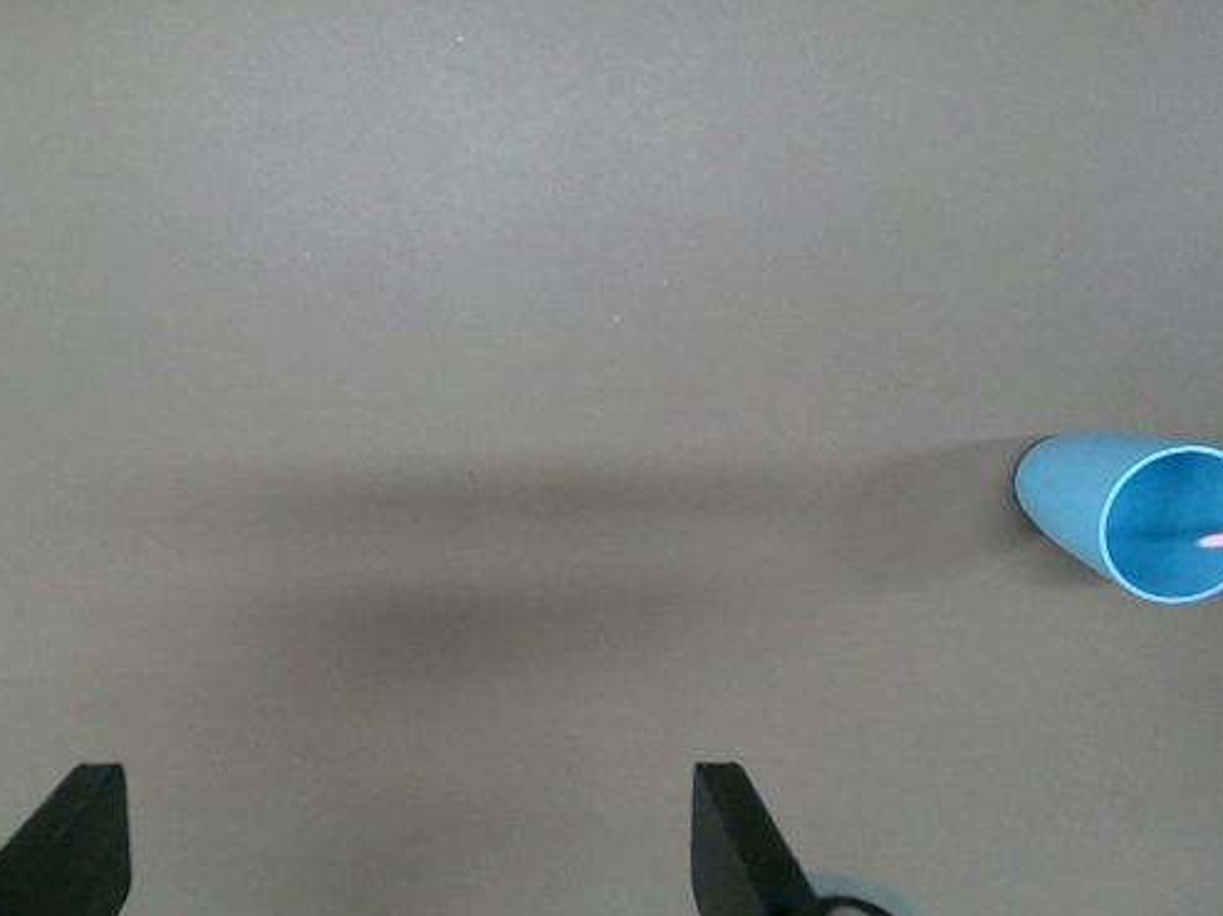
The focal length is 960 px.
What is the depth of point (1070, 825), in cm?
60.2
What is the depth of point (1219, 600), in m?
0.575
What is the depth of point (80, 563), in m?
0.582
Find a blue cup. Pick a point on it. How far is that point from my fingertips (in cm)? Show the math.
Where the fingertips would meet: pixel (412, 784), depth ≈ 16.4 cm
Blue cup: pixel (1095, 508), depth ≈ 47.4 cm
Forward = object depth - fingertip depth = 47.4 - 16.4 = 31.0 cm
Right of the fingertips ≈ 32.0 cm
Down from the fingertips ≈ -1.9 cm
Total distance = √(forward² + right² + down²) = √(31.0² + 32.0² + (-1.9)²) = 44.6 cm
